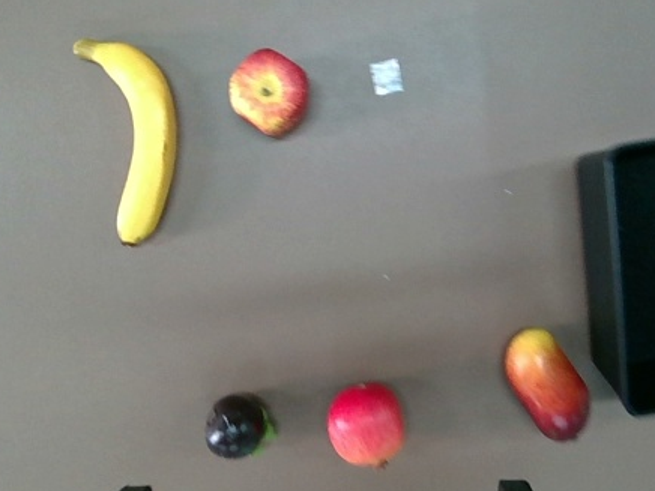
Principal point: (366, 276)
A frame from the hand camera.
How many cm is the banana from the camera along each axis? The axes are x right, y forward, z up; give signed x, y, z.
(-20.9, 51.9, 18.4)

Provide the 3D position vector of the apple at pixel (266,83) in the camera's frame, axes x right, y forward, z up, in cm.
(-8.4, 49.1, 16.3)

